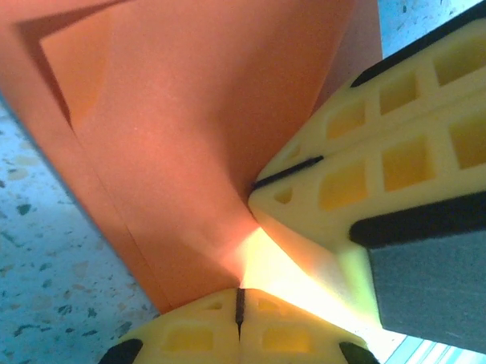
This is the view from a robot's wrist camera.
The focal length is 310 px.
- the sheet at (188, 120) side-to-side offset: 1.2 cm left
